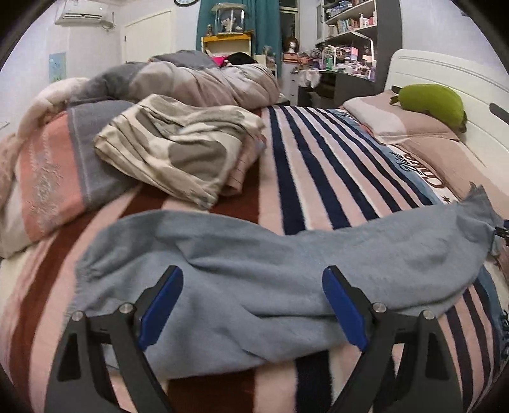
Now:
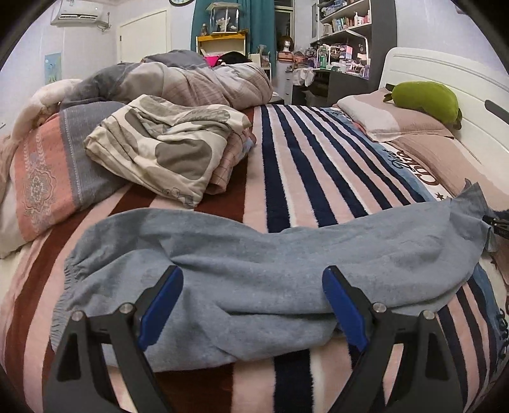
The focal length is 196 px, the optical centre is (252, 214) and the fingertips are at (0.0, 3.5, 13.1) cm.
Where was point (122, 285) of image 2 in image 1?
[138, 288]
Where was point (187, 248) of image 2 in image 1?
[206, 250]
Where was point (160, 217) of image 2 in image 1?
[178, 219]
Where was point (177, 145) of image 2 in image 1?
[191, 146]
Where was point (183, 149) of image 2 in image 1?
[197, 150]
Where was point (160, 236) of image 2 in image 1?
[178, 239]
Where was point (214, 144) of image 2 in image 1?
[230, 146]
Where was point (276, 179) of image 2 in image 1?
[288, 181]
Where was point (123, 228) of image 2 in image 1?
[138, 231]
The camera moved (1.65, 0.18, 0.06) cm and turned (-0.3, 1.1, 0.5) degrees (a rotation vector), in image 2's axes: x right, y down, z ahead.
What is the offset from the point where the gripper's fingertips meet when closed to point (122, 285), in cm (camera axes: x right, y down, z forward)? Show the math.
Same point in image 1: (138, 288)
Lens distortion: too large to triangulate
Depth by eye ≈ 13.6 cm
Right of the camera ≈ -11.6 cm
Down from the camera ≈ 6.3 cm
Offset = (right, down, depth) - fingertips = (-11.6, 6.3, 13.6) - (0.0, 3.5, 13.1) = (-11.6, 2.8, 0.5) cm
If I closed now, would that point be between the fingertips? no
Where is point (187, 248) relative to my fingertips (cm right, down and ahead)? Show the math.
Same point in image 1: (206, 250)
Lens distortion: too large to triangulate
Depth by eye ≈ 17.3 cm
Right of the camera ≈ -6.1 cm
Down from the camera ≈ 3.2 cm
Offset = (right, down, depth) - fingertips = (-6.1, 3.2, 17.3) - (0.0, 3.5, 13.1) = (-6.1, -0.3, 4.2) cm
If I closed now, would that point be between the fingertips? no
